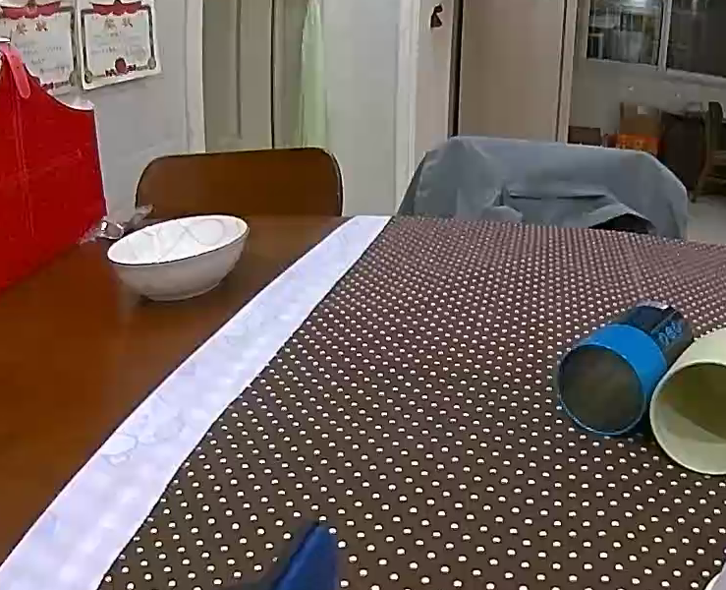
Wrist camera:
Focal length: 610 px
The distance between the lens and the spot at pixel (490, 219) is 1041 millimetres.
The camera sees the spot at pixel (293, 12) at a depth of 2329 millimetres.
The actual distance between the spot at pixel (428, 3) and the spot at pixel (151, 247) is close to 2334 millimetres.
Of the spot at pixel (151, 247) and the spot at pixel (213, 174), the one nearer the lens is the spot at pixel (151, 247).
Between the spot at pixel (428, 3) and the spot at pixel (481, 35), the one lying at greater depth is the spot at pixel (481, 35).
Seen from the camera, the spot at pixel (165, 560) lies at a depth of 305 millimetres.
